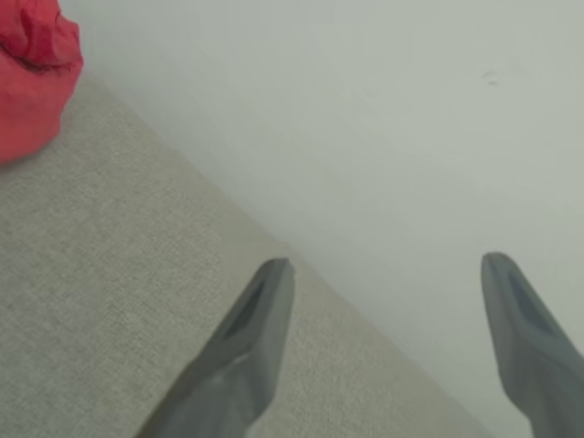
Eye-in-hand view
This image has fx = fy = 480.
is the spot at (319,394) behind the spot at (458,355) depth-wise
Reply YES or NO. NO
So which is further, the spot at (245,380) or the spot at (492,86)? The spot at (492,86)
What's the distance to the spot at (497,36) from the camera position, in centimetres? 49.5 cm
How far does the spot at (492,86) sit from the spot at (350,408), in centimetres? 38.6 cm
